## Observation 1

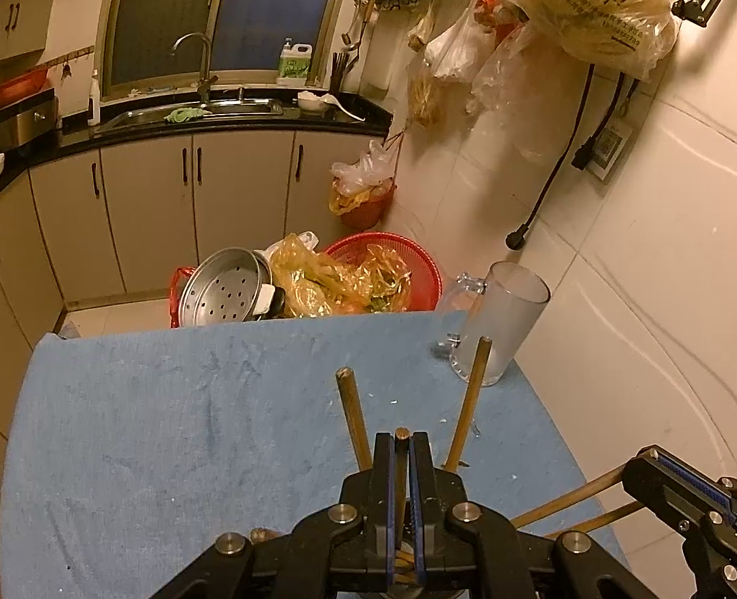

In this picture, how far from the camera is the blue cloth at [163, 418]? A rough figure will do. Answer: about 32 cm
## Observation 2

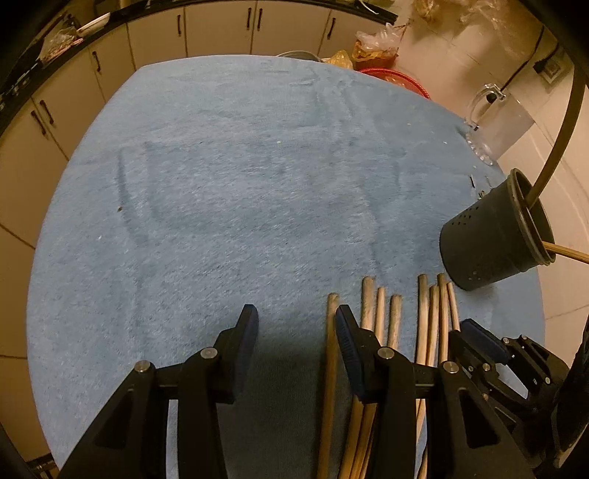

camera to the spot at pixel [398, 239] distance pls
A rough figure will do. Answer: about 17 cm
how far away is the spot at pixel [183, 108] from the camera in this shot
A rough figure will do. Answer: about 18 cm
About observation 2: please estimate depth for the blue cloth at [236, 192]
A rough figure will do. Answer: about 16 cm
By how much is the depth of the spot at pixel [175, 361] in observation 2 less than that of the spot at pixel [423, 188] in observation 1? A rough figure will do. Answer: 90 cm
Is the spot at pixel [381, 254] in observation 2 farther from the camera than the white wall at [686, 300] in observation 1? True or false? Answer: false
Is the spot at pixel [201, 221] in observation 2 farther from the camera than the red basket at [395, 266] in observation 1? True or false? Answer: false
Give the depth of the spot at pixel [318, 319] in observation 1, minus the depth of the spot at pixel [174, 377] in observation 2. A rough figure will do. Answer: 42 cm
